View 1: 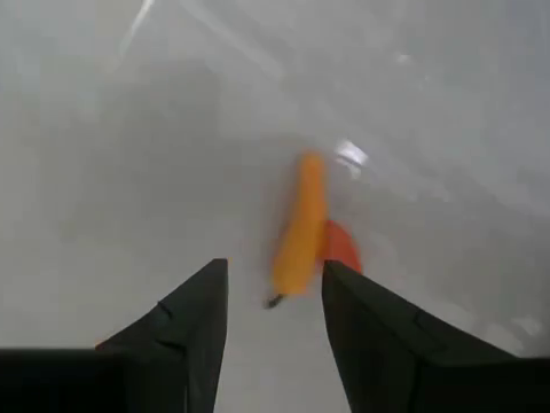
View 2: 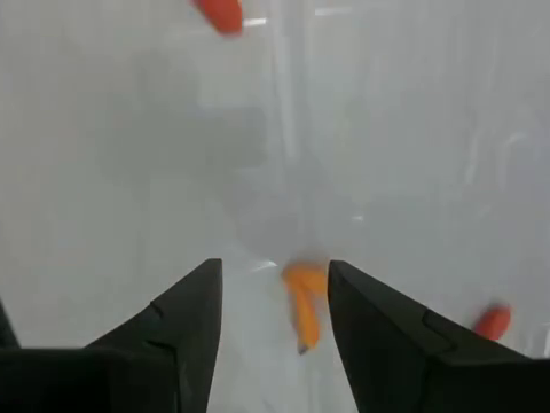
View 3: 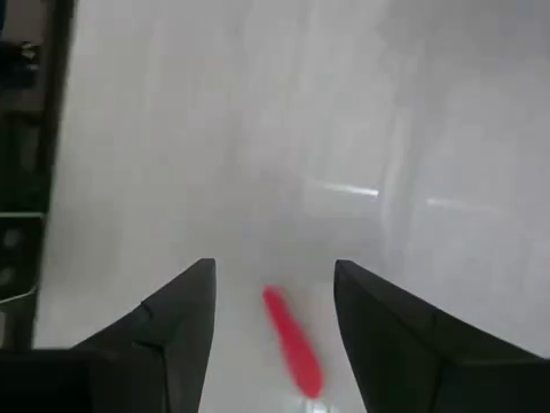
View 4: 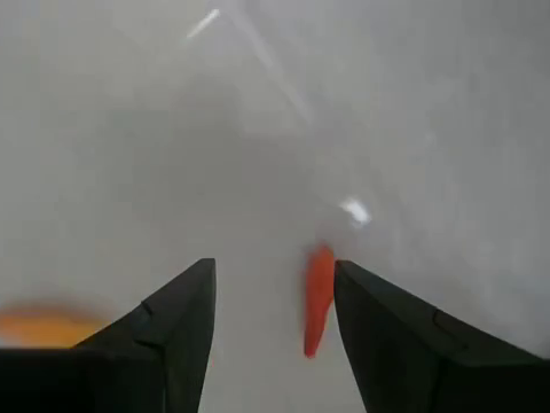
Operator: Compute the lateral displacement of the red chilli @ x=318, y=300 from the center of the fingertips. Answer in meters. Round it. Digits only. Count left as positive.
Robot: -0.03
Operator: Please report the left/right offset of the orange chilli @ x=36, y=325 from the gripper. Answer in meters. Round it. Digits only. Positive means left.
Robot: 0.12
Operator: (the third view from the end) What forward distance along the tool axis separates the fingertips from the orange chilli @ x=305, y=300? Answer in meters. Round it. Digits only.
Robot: 0.10
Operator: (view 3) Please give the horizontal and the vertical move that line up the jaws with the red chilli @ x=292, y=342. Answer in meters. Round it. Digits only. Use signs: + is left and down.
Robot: (-0.01, 0.07)
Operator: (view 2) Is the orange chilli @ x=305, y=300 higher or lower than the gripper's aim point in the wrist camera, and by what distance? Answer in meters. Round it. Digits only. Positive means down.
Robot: 0.08
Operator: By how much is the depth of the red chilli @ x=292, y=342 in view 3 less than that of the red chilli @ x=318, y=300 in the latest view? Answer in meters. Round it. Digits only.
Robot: 0.03
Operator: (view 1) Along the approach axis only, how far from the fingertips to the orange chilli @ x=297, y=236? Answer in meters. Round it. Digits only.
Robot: 0.04
